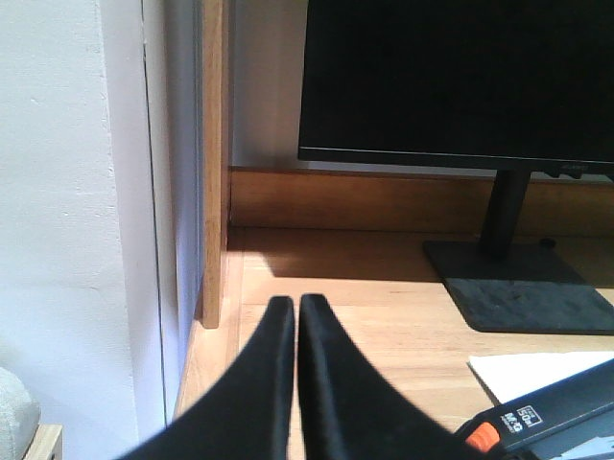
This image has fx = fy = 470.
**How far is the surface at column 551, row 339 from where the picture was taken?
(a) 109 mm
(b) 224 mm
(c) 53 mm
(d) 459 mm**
d

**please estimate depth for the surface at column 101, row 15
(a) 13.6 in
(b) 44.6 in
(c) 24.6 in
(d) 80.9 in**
a

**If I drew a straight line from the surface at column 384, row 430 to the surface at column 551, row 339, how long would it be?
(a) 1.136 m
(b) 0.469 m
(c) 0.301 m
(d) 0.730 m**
b

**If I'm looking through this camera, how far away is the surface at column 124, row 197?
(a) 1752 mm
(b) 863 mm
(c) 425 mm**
c

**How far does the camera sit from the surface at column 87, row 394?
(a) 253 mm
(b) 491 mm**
b

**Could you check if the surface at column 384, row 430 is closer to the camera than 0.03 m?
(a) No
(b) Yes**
a

